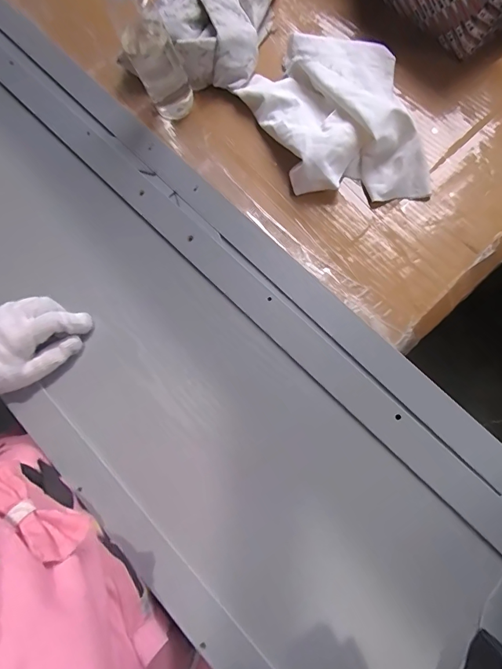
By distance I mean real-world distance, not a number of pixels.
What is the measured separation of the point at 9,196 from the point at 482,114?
816mm

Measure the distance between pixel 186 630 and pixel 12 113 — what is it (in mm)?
739

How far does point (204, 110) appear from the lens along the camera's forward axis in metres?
0.587

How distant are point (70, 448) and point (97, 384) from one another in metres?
0.071

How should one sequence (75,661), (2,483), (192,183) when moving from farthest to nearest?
1. (192,183)
2. (2,483)
3. (75,661)

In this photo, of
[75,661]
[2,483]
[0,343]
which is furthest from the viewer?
[0,343]

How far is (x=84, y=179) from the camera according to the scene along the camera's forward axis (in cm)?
69.1

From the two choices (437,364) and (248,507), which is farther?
(437,364)

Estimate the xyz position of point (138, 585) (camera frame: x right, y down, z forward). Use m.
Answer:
(-0.101, 0.234, 0.430)

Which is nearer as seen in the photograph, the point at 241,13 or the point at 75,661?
the point at 75,661

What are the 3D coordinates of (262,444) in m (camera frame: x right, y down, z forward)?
(0.018, 0.121, 0.482)

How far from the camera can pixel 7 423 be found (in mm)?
518

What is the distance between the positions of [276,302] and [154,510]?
258 millimetres

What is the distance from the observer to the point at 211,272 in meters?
0.506

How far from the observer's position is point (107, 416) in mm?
492

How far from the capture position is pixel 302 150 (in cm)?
48.8

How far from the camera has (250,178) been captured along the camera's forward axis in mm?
550

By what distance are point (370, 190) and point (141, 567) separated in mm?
499

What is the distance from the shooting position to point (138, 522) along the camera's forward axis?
46.2 cm

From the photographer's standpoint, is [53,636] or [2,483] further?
[2,483]

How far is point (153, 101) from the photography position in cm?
59.1

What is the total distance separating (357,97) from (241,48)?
7.28 inches

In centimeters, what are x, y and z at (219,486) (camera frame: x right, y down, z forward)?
(-2.9, 16.3, 47.4)
